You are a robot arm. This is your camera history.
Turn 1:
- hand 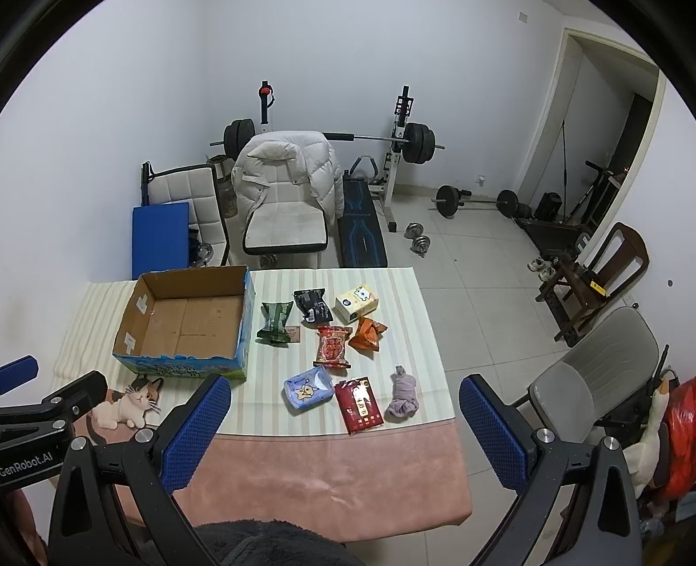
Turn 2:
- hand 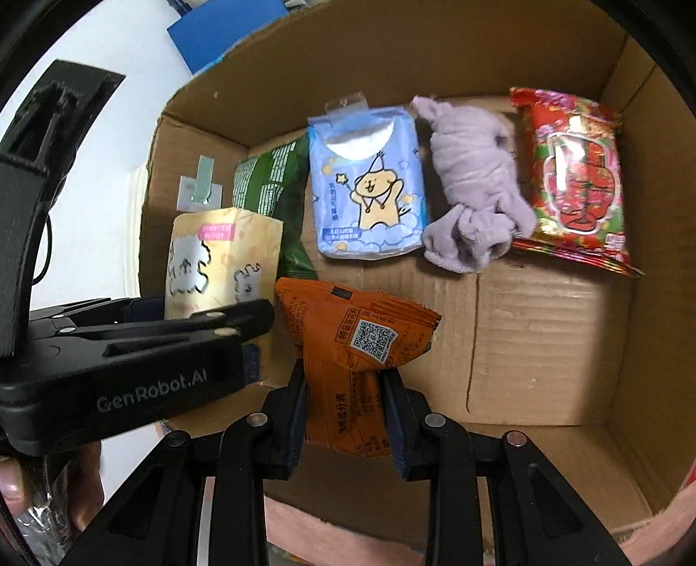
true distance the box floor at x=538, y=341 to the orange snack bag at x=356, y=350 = 12 cm.
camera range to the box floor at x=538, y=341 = 13 cm.
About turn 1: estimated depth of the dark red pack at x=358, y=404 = 51 cm.
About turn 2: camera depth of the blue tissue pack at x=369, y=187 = 14 cm.
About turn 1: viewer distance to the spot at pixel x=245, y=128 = 155 cm.
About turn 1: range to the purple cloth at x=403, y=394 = 50 cm.
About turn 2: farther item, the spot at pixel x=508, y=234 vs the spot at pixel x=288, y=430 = The spot at pixel x=508, y=234.
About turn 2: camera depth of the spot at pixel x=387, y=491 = 11 cm.
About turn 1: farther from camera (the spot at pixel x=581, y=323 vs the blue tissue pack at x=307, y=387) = The spot at pixel x=581, y=323.
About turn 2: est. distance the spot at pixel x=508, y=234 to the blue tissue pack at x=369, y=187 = 8 cm.
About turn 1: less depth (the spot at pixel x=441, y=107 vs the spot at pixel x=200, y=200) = The spot at pixel x=200, y=200.
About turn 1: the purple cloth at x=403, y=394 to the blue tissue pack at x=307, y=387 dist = 19 cm.
